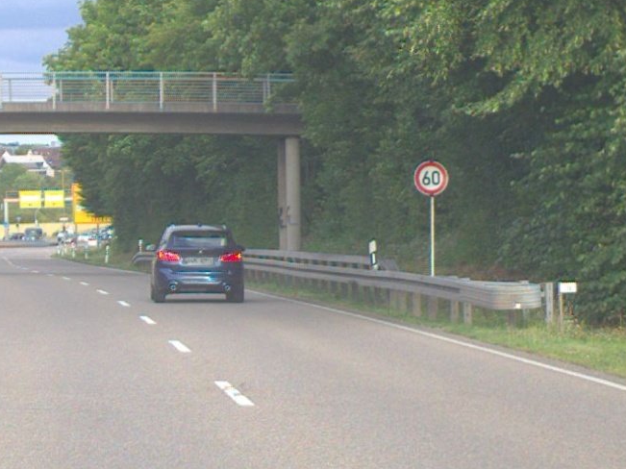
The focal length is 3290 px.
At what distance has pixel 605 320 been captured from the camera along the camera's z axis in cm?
4471

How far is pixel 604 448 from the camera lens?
22421 mm

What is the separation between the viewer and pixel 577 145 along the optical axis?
55989 millimetres

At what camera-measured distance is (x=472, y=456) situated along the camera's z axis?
2159cm

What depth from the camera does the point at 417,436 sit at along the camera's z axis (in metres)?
23.5

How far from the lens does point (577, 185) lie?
5708cm

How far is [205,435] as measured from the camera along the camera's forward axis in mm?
23339

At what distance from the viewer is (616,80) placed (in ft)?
176

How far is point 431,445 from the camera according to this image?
22.6 metres
